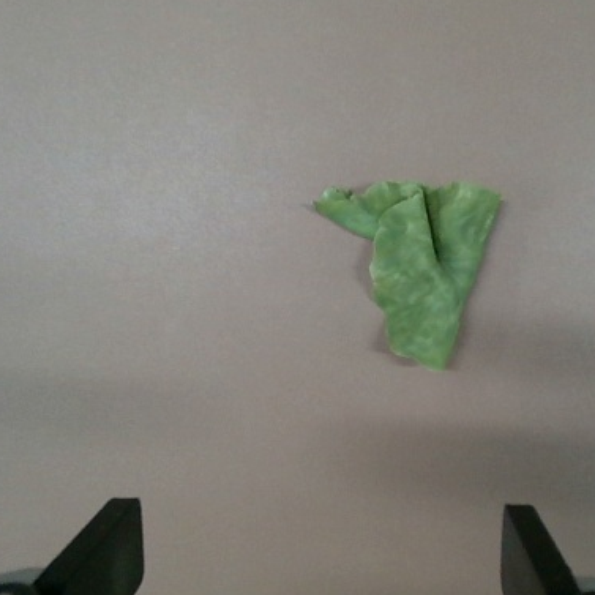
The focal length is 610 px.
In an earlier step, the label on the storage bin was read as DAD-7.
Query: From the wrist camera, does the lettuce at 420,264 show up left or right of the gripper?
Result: right
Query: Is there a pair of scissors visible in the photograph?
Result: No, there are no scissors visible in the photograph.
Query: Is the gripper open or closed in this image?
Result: It is open.
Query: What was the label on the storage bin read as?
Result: The label on the storage bin was read as DAD-7.
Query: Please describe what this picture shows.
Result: The picture shows a folded green item resembling a lettuce leaf lying on a plain greyish-beige surface, with two dark gripper fingers visible at the bottom corners.
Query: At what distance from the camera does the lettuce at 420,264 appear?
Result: 0.360 metres
